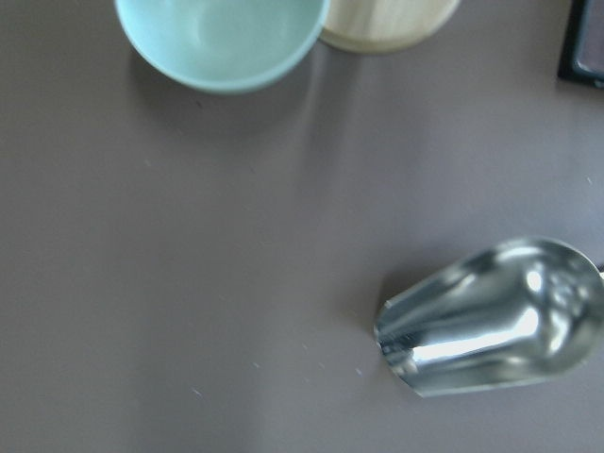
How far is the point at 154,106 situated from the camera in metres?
0.326

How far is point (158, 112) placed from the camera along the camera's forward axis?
32.5 cm

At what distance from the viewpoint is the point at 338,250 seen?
0.325 meters

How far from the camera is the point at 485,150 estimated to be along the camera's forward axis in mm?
331

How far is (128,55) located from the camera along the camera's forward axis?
1.072 ft

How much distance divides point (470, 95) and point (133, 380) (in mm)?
329

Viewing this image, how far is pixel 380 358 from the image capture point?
32.3 centimetres

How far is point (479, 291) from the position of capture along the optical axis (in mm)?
300

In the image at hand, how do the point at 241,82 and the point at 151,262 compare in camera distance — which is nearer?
the point at 241,82

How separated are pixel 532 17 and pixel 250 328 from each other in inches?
12.64

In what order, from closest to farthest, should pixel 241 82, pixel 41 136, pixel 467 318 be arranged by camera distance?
pixel 241 82
pixel 467 318
pixel 41 136

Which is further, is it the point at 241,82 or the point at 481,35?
the point at 481,35

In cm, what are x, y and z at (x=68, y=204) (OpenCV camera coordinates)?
(-17.3, -1.5, 32.1)

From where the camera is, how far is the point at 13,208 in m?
0.320

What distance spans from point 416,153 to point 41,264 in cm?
29.0

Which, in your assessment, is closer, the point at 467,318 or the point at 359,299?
the point at 467,318

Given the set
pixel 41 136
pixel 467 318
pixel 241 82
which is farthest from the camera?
pixel 41 136

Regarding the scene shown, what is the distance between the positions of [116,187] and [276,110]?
5.19 inches

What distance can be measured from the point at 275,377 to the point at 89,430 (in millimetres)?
140

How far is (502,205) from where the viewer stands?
1.080 ft

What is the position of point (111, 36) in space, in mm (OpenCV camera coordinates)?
(-144, -142, 327)

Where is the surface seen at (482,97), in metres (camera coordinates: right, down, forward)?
(0.137, -0.097, 0.332)

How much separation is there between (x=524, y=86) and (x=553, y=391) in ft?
0.760
